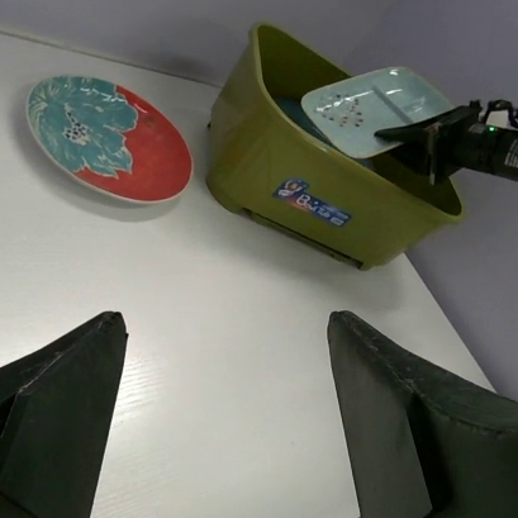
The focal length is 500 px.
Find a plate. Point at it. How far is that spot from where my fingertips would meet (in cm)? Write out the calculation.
Where the fingertips would meet: at (224, 319), depth ≈ 14.9 cm
Plate: at (104, 134), depth ≈ 61.4 cm
Ahead = object depth - fingertip depth = 61.4 - 14.9 = 46.5 cm
Right of the fingertips ≈ -16.8 cm
Down from the fingertips ≈ -17.9 cm
Distance = √(ahead² + right² + down²) = √(46.5² + (-16.8)² + (-17.9)²) = 52.6 cm
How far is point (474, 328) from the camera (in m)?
0.86
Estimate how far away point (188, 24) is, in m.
0.78
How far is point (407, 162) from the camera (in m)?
0.66
